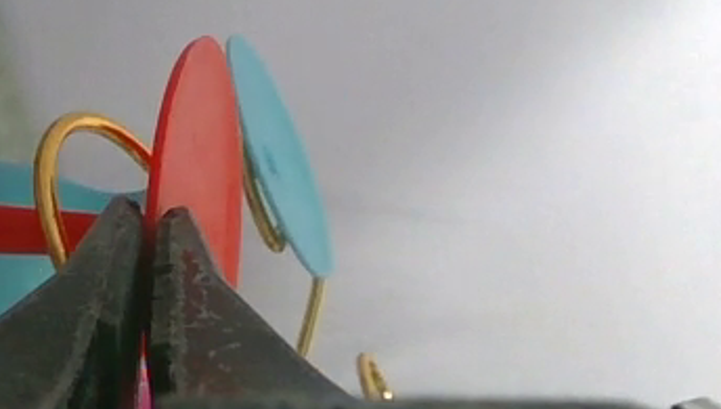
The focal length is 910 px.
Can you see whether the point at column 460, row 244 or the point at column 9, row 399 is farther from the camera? The point at column 460, row 244 is the farther one.
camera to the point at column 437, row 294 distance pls 93.2 cm.
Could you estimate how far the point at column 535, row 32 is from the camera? Maybe 87.7 cm.
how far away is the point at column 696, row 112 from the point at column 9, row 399 Somewhere around 88.5 cm.
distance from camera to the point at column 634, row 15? Somewhere near 87.1 cm.
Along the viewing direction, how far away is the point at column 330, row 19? 88.4 cm from the camera.
